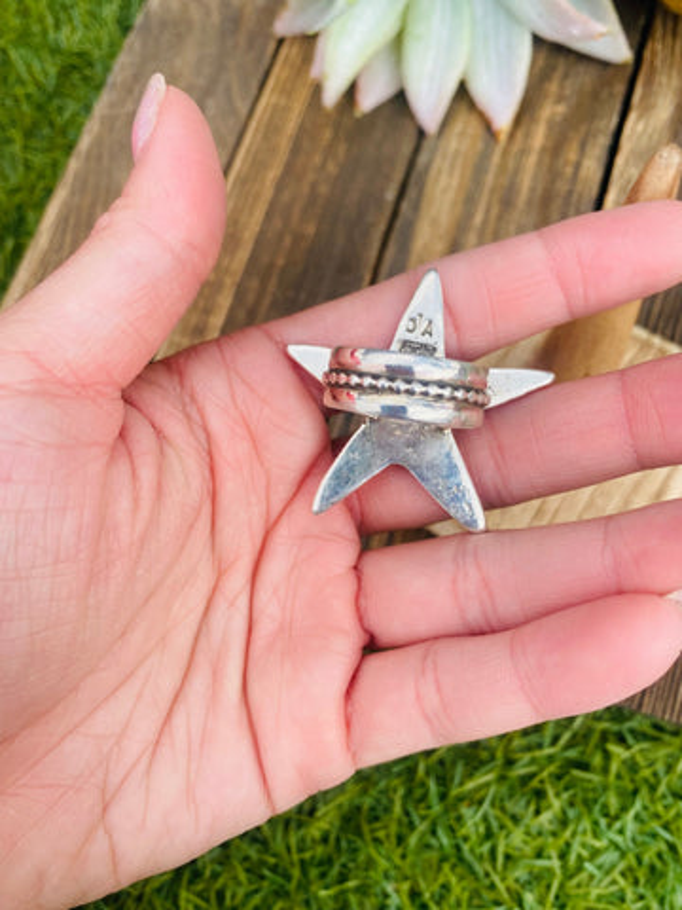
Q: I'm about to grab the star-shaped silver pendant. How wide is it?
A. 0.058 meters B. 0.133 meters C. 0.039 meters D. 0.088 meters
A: C
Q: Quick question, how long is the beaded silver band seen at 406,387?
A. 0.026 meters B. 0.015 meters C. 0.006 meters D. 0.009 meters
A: A
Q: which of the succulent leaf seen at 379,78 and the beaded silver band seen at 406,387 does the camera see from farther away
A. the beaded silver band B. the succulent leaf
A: B
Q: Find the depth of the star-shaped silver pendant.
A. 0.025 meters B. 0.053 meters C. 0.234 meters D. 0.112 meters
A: C
